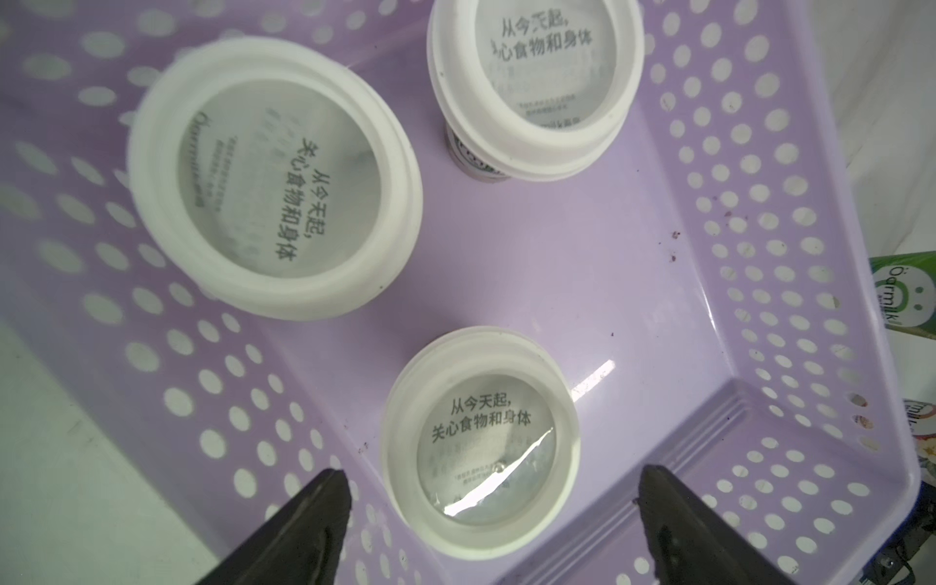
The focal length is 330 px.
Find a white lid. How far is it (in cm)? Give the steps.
Position in the image: (480, 441)
Edge pixels: (380, 450), (579, 436)
Span in pixels = sqrt((579 - 380)**2 + (450 - 436)**2) = 199 px
Physical span ~ 6.4 cm
Distance from the camera = focal length * physical span / span in pixels = 330 * 6.4 / 199 = 10.6 cm
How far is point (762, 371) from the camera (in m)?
0.217
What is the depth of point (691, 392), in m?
0.229
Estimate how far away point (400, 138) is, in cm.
9.5
